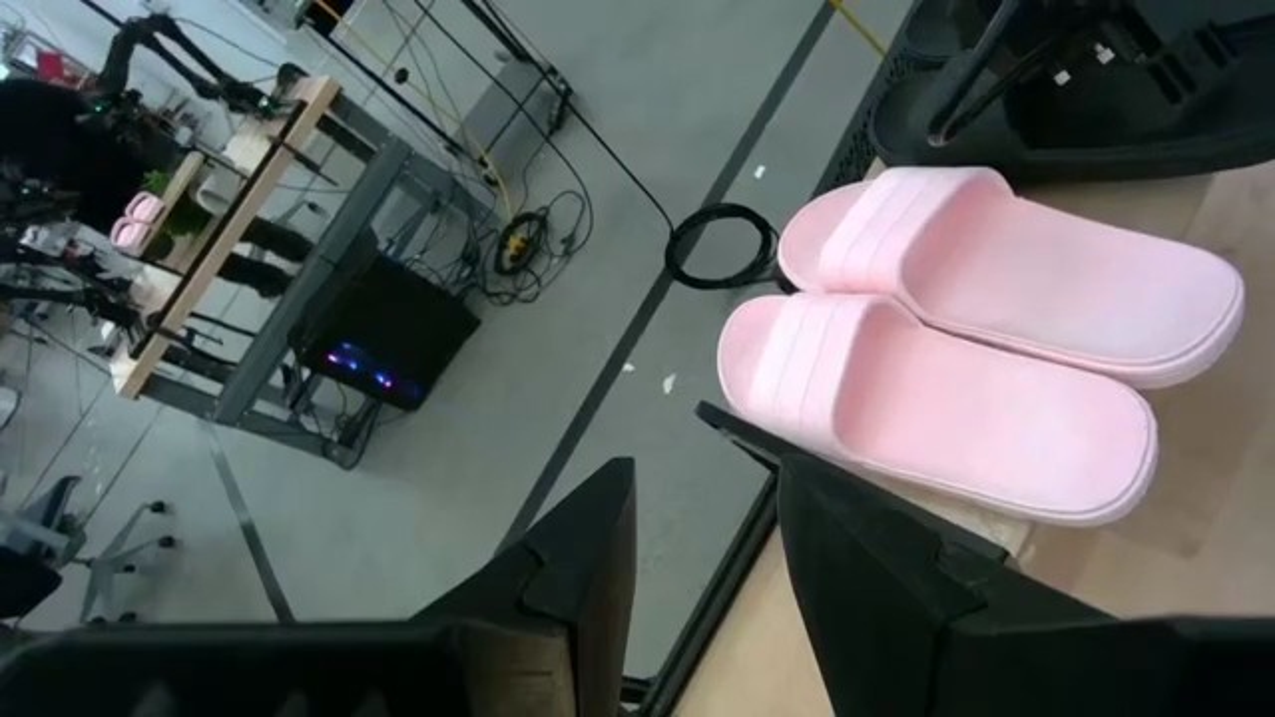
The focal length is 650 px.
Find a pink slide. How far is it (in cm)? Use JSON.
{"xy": [1078, 291], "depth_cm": 32.7}
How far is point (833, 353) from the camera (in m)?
0.36
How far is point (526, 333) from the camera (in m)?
2.34
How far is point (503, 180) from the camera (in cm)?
282.3
